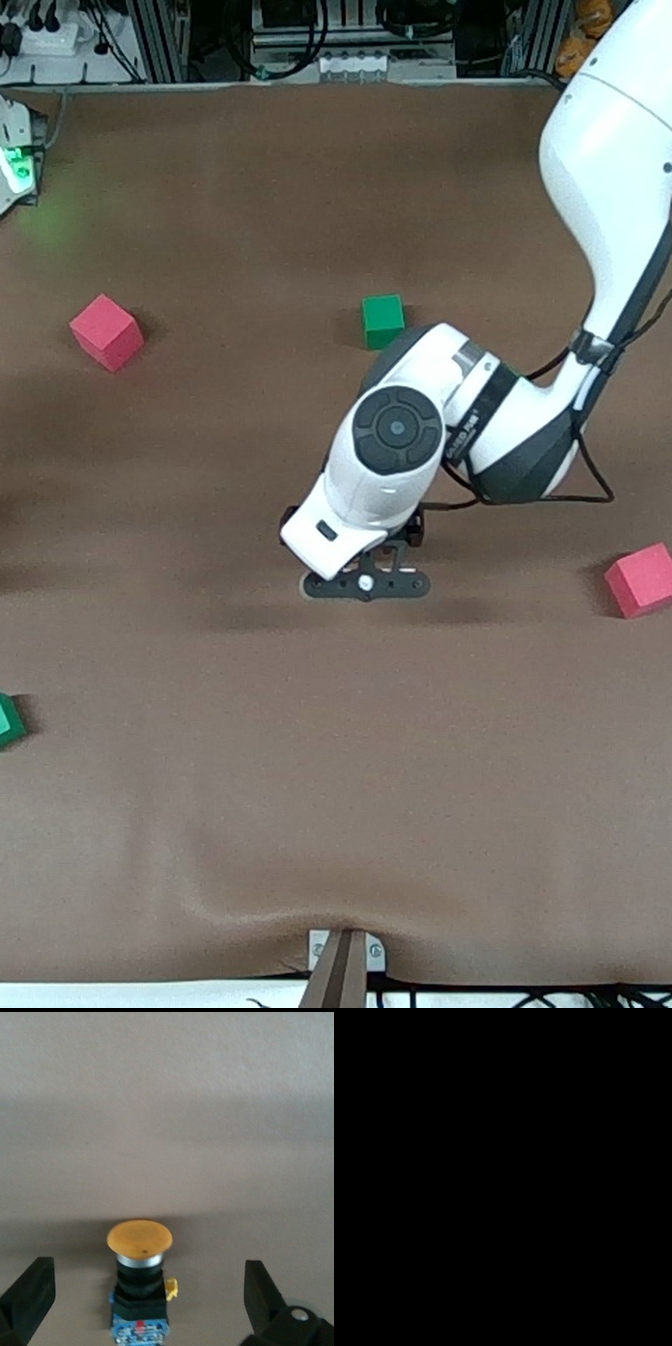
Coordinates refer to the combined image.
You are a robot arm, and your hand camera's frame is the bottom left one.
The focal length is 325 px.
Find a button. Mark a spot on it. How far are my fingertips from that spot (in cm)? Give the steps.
Where the fingertips would meet: at (150, 1278), depth ≈ 16.4 cm
Button: at (140, 1282), depth ≈ 19.1 cm
Ahead = object depth - fingertip depth = 19.1 - 16.4 = 2.7 cm
Right of the fingertips ≈ -0.8 cm
Down from the fingertips ≈ 1.2 cm
Straight-line distance = √(ahead² + right² + down²) = √(2.7² + (-0.8)² + 1.2²) = 3.1 cm
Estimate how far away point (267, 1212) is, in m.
0.223
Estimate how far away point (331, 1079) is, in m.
0.209
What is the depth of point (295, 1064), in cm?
20.4
